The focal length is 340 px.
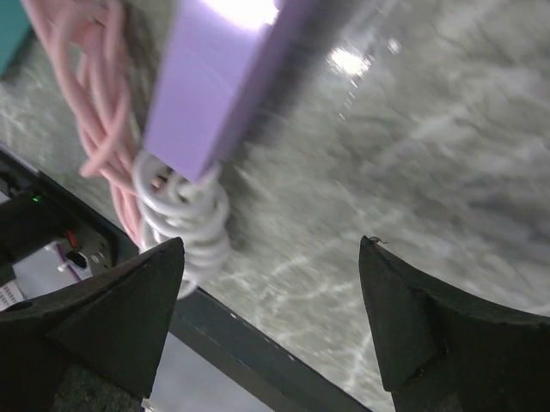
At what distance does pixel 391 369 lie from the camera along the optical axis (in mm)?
104

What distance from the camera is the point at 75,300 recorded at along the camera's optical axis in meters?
0.080

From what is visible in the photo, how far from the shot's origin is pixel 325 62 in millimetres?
152

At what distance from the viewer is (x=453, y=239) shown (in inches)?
6.49

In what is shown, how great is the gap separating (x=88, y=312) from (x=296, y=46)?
135 millimetres

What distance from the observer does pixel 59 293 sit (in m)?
0.088

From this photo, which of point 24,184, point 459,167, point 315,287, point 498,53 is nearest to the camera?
point 498,53

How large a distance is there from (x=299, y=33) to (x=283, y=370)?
287 mm

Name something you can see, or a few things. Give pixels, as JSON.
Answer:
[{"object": "purple strip", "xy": [219, 77]}]

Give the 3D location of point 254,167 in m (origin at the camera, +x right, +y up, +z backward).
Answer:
(-0.016, 0.022, -0.206)

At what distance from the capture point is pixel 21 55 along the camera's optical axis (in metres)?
0.269

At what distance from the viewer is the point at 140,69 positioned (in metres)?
0.212

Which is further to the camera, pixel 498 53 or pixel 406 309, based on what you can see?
pixel 498 53

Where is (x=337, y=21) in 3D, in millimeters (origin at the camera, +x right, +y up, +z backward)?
(23, 77, -141)

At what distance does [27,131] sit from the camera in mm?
333

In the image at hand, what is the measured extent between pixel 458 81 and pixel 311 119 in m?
0.067

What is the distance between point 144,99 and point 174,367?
0.391 metres

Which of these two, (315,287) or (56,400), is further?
(315,287)
